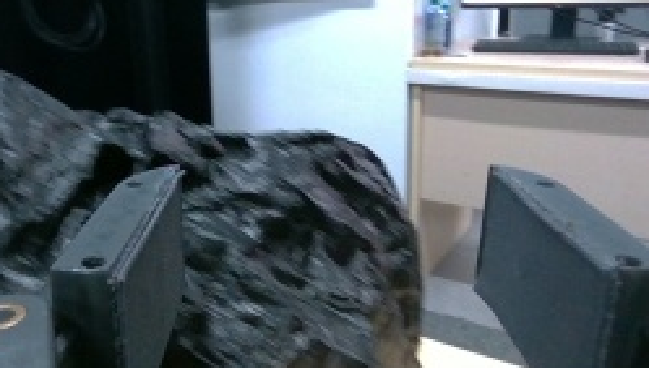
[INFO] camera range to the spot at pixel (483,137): 156 cm
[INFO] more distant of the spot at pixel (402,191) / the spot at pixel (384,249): the spot at pixel (402,191)
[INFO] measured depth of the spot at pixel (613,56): 152 cm
